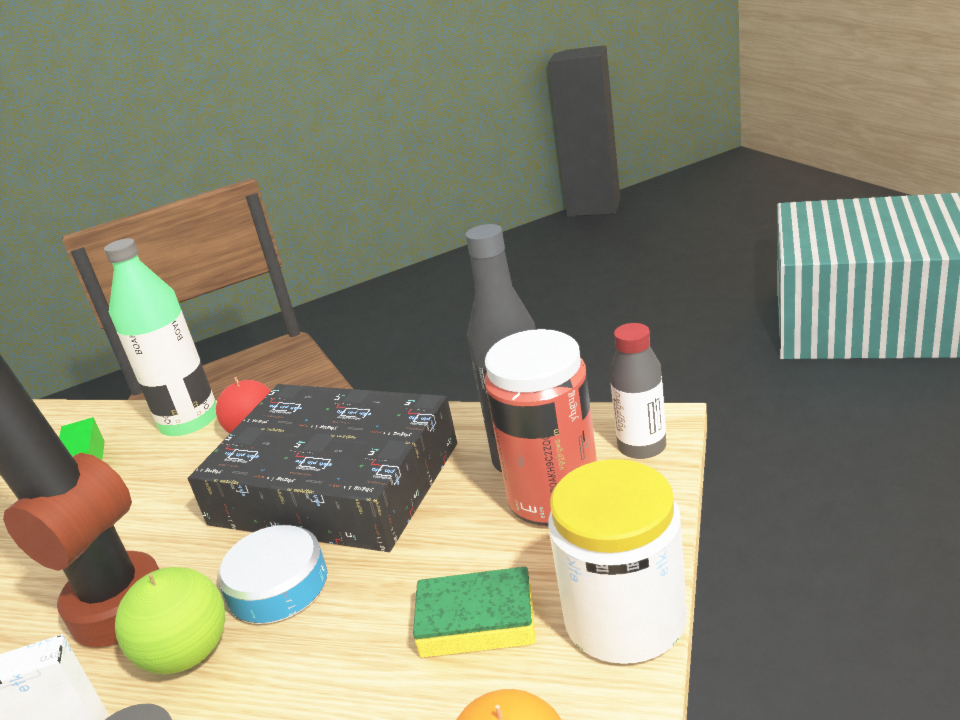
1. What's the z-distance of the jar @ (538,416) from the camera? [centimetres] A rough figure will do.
70 centimetres.
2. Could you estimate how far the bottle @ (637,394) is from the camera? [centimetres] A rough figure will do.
78 centimetres.
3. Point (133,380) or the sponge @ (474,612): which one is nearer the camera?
The sponge @ (474,612).
